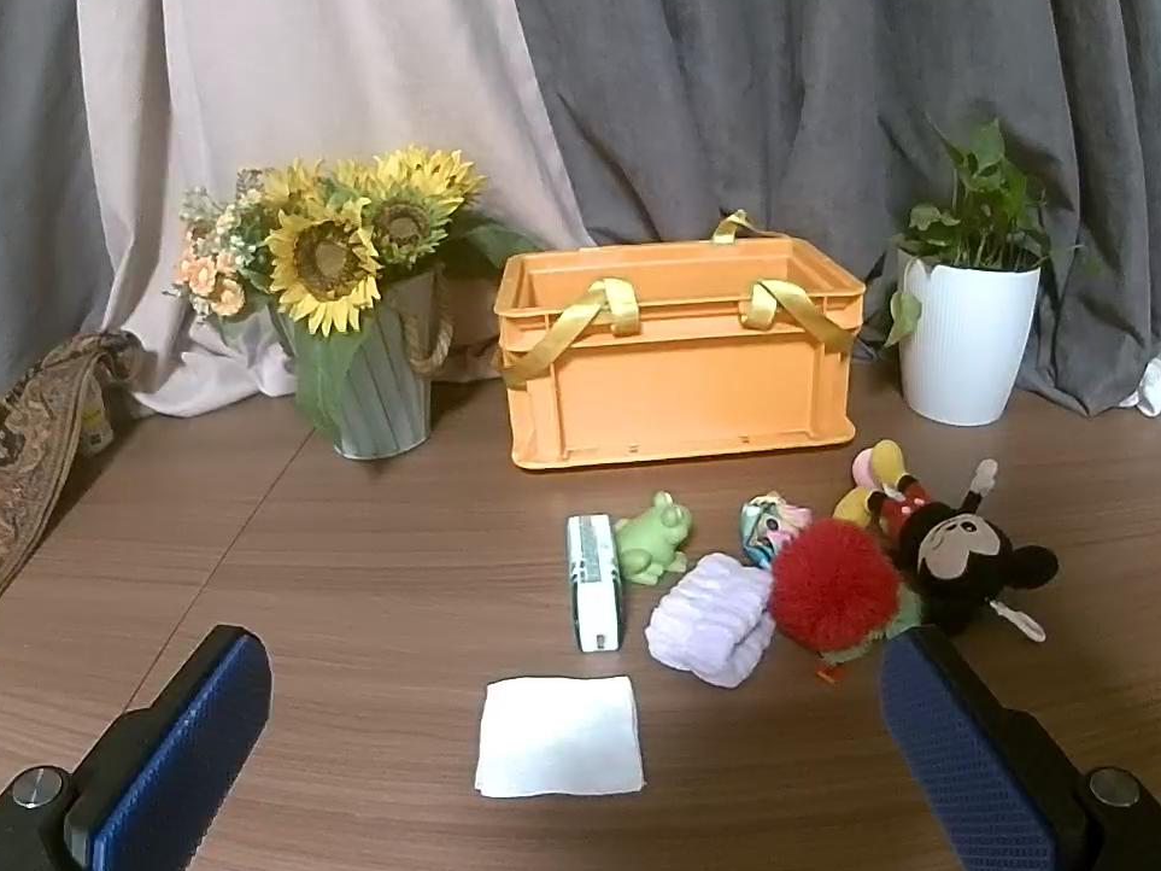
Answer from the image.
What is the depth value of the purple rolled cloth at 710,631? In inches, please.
14.9 inches.
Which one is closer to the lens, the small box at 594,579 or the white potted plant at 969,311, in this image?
The small box.
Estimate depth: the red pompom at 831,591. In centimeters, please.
37.8 centimeters.
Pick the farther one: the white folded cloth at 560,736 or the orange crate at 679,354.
The orange crate.
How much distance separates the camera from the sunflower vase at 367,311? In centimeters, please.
53.0 centimeters.
